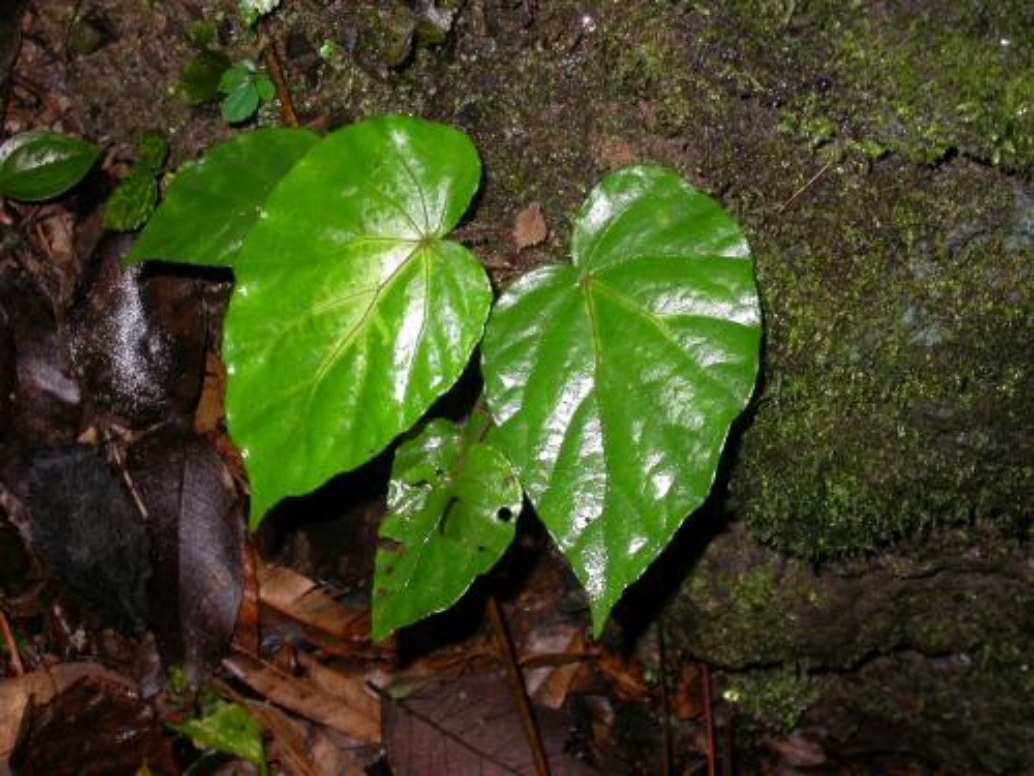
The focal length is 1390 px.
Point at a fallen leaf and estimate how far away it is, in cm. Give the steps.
Pixel: (191, 547)
Endpoints: (176, 431), (203, 673)
Span in pixels = √((203 − 176)² + (673 − 431)²) = 244 px
Physical span ≈ 7.0 cm
Distance from the camera = focal length × physical span / span in pixels = 1390 × 7.0 / 244 = 39.9 cm
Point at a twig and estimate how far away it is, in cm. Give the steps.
Pixel: (278, 75)
Endpoints: (261, 19), (292, 125)
Span in pixels = √((292 − 261)² + (125 − 19)²) = 110 px
Physical span ≈ 2.8 cm
Distance from the camera = focal length × physical span / span in pixels = 1390 × 2.8 / 110 = 35.4 cm
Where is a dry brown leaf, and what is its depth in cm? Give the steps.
Pixel: (305, 698)
Endpoints: (224, 661), (379, 735)
Span in pixels = √((379 − 224)² + (735 − 661)²) = 172 px
Physical span ≈ 5.2 cm
Distance from the camera = focal length × physical span / span in pixels = 1390 × 5.2 / 172 = 42.0 cm
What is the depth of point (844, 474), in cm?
35.2
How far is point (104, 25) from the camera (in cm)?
36.9
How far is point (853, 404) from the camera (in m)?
0.342
